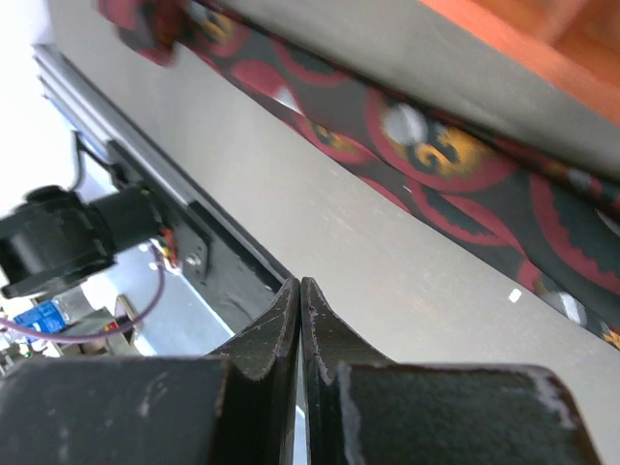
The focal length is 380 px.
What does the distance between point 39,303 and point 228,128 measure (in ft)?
2.259

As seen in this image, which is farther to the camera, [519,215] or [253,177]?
[253,177]

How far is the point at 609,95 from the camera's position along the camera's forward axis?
92 millimetres

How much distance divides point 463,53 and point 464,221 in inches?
2.85

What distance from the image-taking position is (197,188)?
362 millimetres

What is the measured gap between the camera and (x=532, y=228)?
0.151 m

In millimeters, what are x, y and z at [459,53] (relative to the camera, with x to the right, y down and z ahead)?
(62, -75, 156)

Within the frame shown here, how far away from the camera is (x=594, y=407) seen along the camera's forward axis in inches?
7.11

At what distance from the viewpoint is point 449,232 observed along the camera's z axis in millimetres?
188

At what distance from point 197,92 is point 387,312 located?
0.219m

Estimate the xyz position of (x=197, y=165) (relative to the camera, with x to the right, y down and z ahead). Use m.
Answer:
(-0.102, -0.064, 0.342)

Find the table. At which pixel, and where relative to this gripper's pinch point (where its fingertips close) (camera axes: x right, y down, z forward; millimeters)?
[320,223], offset (11, -29, 112)

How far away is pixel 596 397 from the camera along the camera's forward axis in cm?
17.8

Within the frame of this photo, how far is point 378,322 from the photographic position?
263 mm

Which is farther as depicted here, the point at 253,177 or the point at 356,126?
the point at 253,177

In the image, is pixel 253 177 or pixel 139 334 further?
pixel 139 334

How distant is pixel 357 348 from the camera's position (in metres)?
0.083

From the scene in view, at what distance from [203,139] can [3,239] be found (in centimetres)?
19.2
